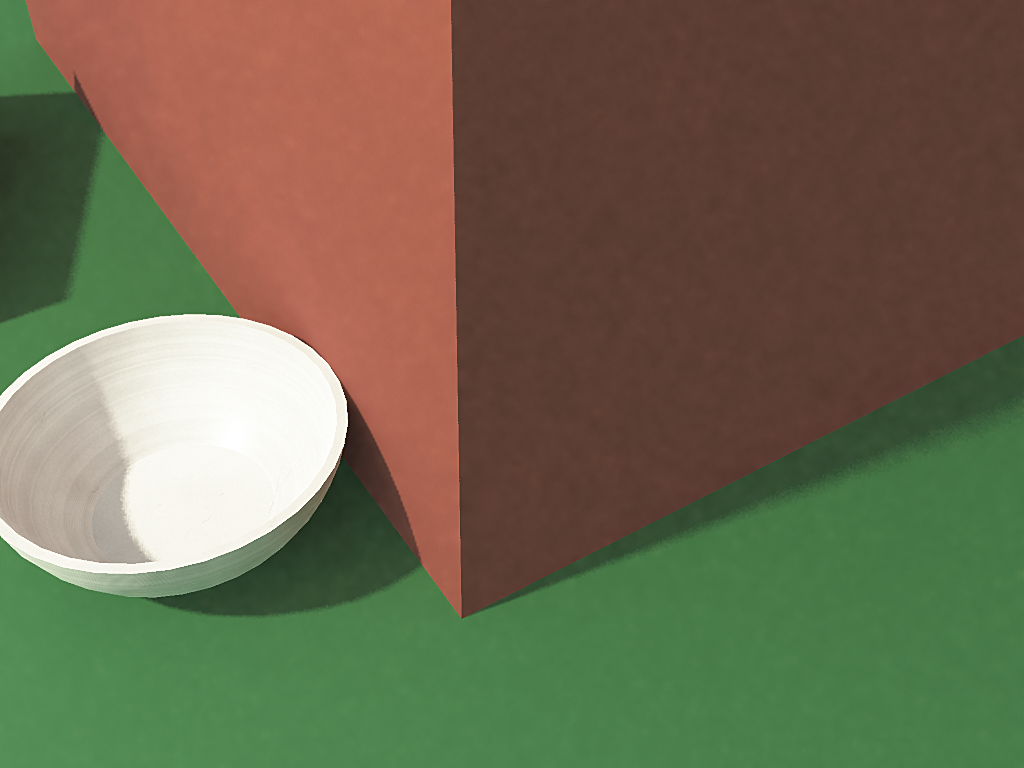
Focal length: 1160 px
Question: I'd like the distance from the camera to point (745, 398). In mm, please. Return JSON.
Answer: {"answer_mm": 324}

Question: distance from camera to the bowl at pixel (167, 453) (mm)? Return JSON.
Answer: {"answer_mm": 347}

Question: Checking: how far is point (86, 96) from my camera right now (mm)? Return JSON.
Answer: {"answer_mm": 499}

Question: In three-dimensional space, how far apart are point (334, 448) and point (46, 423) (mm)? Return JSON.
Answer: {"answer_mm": 89}

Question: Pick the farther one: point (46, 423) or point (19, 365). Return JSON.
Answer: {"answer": "point (19, 365)"}

